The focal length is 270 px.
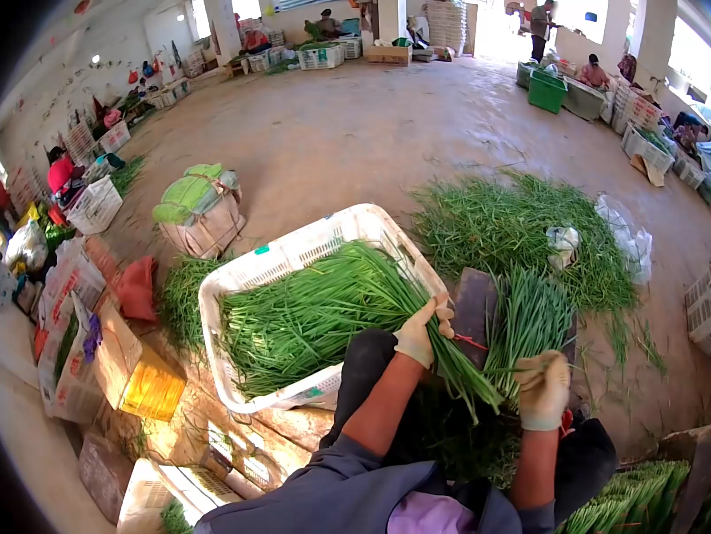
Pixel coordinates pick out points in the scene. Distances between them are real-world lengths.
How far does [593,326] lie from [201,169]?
1.996 m

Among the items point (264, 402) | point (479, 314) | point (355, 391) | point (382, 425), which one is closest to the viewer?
point (382, 425)

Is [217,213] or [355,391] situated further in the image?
[217,213]

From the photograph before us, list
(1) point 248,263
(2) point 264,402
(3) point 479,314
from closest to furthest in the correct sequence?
(2) point 264,402
(3) point 479,314
(1) point 248,263

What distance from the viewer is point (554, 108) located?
6.447 feet

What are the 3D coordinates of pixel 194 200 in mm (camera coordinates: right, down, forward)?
(-764, -310, 1101)

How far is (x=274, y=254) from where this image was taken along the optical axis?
89.0cm

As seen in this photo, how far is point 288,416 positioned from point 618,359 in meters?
1.412

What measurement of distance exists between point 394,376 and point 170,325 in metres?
1.220

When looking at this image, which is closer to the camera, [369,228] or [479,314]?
[479,314]

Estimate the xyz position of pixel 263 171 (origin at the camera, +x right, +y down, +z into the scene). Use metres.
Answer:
(-0.630, -0.636, 1.691)

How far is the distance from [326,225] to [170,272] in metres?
1.037

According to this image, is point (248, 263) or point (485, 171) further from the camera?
point (485, 171)

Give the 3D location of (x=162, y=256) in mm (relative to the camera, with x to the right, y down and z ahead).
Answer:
(-1235, -67, 1414)

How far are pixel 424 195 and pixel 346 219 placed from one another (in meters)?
0.657

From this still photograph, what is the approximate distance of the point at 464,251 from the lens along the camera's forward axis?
114.7cm

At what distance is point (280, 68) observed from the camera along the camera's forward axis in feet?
11.141

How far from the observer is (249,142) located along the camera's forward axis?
1977mm

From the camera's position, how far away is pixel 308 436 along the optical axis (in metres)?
0.812

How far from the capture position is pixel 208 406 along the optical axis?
2.963 ft

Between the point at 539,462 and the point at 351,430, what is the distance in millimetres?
330

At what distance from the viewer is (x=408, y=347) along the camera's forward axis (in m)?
0.470

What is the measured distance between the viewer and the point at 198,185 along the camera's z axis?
43.85 inches
